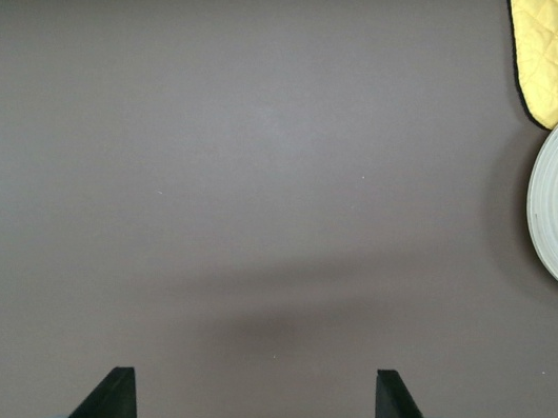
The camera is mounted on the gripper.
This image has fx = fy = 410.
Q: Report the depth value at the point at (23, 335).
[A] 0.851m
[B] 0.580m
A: [B]
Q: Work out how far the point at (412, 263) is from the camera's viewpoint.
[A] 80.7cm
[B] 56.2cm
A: [B]
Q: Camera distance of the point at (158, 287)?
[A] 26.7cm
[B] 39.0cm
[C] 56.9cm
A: [C]
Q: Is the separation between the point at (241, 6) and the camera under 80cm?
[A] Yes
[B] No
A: [A]
